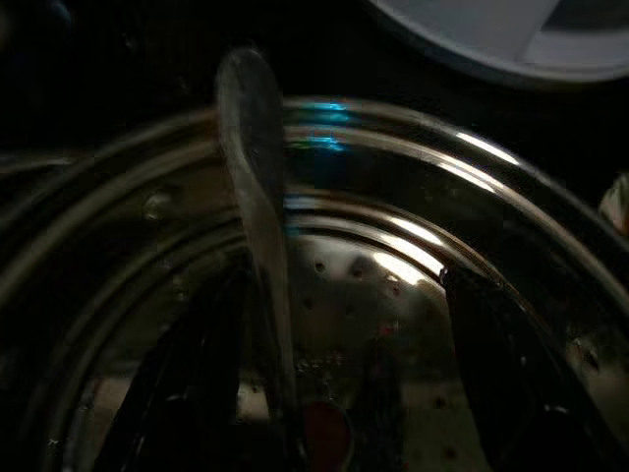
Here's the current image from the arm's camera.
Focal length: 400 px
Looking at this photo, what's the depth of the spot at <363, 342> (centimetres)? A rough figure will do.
16

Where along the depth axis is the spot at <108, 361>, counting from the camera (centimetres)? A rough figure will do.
14

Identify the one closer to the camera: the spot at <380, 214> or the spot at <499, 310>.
spot at <499, 310>

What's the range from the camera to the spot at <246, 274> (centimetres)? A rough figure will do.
10

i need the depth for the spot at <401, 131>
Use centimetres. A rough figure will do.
16

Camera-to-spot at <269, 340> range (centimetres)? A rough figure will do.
10

